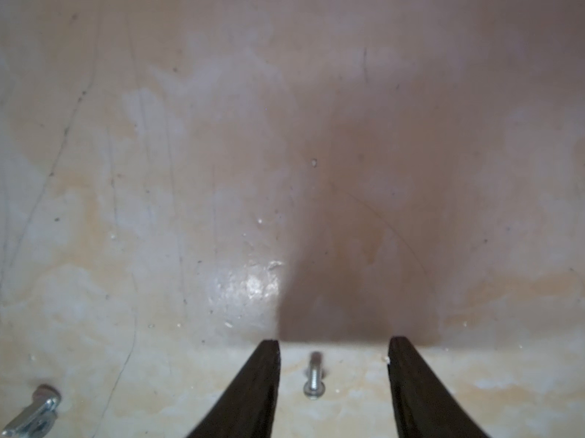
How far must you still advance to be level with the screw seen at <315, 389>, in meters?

0.006 m.

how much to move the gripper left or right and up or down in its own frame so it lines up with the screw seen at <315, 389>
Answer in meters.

Left by 0.007 m and down by 0.028 m.

